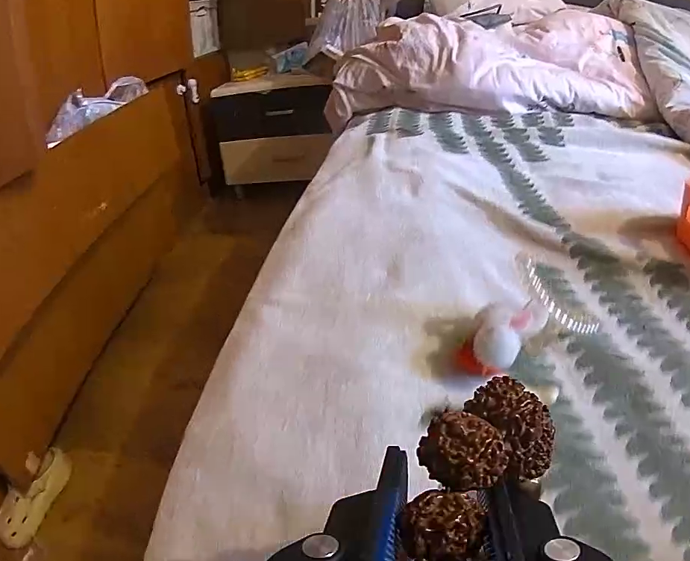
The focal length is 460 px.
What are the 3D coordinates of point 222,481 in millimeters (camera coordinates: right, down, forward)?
(-80, 119, 259)

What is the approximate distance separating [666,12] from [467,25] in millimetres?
634

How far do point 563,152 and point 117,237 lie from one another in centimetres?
91.3

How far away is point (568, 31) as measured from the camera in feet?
3.049

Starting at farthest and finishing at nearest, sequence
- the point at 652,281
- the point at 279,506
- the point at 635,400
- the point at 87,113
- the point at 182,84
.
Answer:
the point at 182,84, the point at 87,113, the point at 652,281, the point at 635,400, the point at 279,506

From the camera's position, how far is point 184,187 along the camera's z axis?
1.528m

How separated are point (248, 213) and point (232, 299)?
0.506 meters

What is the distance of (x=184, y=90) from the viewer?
142.8 cm

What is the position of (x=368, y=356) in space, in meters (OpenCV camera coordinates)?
(0.016, 0.053, 0.318)

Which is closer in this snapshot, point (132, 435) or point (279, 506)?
point (279, 506)

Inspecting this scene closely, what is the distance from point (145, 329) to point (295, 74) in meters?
0.964

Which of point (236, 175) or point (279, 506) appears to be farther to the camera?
point (236, 175)

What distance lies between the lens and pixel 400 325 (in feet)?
1.123

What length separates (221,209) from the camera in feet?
5.421

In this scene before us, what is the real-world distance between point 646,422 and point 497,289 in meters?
0.170

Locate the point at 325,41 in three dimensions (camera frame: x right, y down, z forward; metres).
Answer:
(-0.084, -0.695, 1.219)

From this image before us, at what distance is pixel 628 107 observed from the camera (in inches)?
33.08

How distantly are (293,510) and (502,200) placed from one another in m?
0.426

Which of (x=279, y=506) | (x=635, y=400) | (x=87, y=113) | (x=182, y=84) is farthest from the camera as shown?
(x=182, y=84)

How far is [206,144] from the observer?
159.7 cm

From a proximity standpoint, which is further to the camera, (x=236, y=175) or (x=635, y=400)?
(x=236, y=175)

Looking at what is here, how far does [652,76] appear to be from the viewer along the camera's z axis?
84.3 centimetres

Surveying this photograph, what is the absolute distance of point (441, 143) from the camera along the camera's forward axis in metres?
0.701
